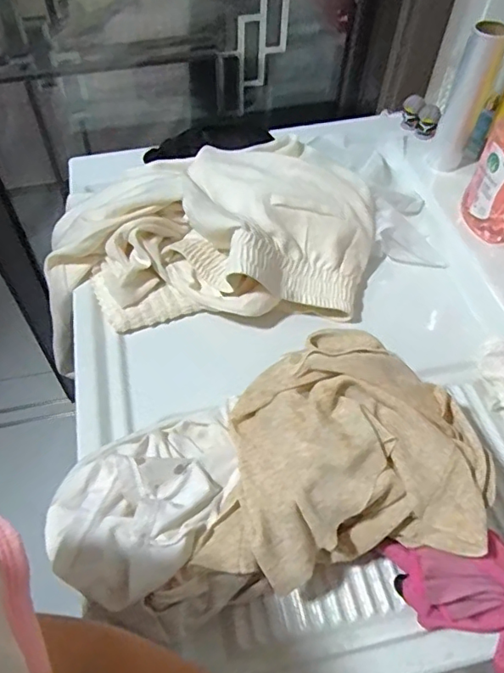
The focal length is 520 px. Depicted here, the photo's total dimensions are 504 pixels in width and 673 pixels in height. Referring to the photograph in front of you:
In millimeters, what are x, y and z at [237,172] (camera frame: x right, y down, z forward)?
(-19, -206, 640)

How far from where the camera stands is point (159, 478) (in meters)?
0.486

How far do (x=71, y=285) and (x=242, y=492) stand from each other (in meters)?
0.351

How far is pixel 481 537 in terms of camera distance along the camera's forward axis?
1.460 feet

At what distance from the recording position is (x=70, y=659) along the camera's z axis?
0.910 feet

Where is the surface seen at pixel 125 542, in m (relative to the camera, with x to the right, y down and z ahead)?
(-0.102, 0.163, 0.425)

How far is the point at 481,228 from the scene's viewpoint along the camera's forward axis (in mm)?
711

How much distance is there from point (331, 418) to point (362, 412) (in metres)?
0.029

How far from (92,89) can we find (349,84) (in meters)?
0.411

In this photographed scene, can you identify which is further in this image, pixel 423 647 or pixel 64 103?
pixel 64 103

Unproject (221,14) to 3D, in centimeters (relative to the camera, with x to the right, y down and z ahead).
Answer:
(-5.1, -54.9, 84.3)

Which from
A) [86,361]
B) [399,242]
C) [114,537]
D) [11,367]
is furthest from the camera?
[11,367]

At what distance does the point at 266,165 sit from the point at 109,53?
344 millimetres

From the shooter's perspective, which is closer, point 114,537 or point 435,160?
point 114,537

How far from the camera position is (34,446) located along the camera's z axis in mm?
1467

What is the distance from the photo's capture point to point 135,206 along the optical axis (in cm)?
61.3

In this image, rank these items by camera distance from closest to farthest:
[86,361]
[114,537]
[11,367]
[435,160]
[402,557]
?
[114,537] < [402,557] < [86,361] < [435,160] < [11,367]

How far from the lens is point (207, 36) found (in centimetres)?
86.6

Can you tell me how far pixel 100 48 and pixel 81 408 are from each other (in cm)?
55.7

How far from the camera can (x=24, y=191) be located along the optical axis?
1830 mm

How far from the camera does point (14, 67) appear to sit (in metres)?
0.719

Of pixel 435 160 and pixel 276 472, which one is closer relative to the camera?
pixel 276 472

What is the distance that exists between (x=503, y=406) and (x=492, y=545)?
0.592 feet
